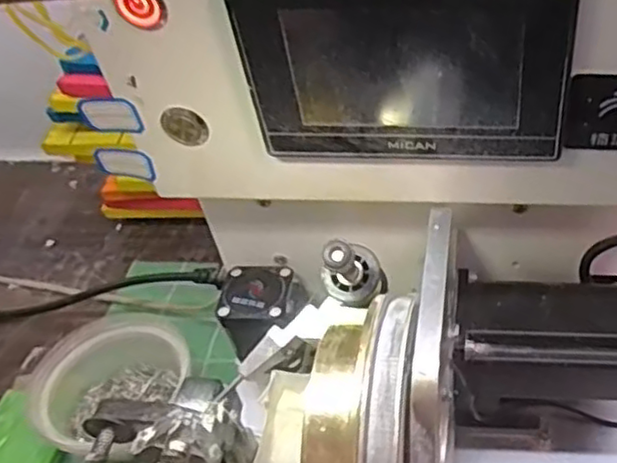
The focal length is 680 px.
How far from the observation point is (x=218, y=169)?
35.7cm

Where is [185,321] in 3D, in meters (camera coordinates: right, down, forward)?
(-0.092, 0.072, 0.573)

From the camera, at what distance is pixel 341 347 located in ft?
0.958

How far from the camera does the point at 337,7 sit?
272 mm

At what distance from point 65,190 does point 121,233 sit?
0.096 m

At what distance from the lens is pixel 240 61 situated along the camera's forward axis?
0.306 m

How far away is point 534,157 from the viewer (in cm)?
30.1

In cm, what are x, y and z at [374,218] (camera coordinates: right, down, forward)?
(4.2, -0.8, 41.6)

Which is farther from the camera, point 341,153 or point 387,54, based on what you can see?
point 341,153

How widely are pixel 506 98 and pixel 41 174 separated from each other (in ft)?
1.924

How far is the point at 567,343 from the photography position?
1.158 ft

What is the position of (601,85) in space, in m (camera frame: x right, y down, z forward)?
(0.124, -0.063, 0.272)

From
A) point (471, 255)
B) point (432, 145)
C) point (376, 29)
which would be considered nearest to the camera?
point (376, 29)

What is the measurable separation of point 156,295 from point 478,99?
15.15 inches

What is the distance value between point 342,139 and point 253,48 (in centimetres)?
5.5

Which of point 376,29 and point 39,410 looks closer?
point 376,29

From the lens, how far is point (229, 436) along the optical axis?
382 mm

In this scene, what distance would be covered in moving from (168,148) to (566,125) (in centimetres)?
19.2

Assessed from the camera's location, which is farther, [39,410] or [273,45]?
[39,410]

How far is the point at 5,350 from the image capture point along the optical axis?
1.961 ft

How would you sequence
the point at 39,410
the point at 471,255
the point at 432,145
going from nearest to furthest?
1. the point at 432,145
2. the point at 471,255
3. the point at 39,410

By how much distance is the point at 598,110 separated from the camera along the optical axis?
280 millimetres

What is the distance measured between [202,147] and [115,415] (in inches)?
5.42
